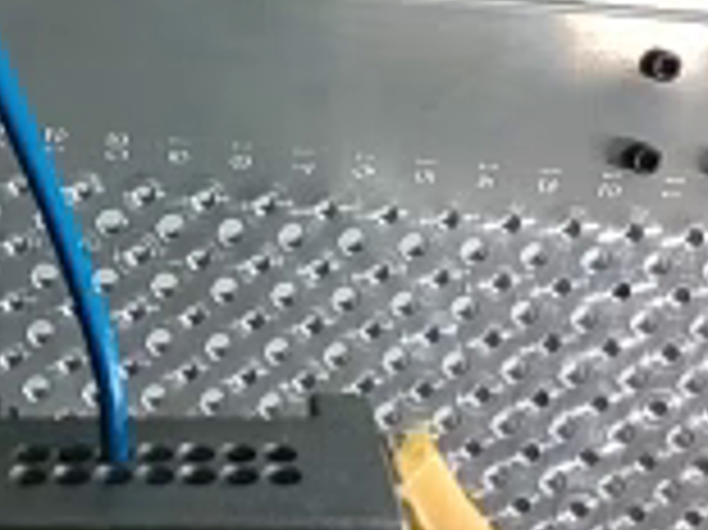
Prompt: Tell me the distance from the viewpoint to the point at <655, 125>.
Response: The depth is 46.0 centimetres.

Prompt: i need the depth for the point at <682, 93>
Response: 45.9 centimetres from the camera.

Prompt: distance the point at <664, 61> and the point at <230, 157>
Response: It comes to 13.8 centimetres.

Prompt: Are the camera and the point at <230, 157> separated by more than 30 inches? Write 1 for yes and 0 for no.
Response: 0

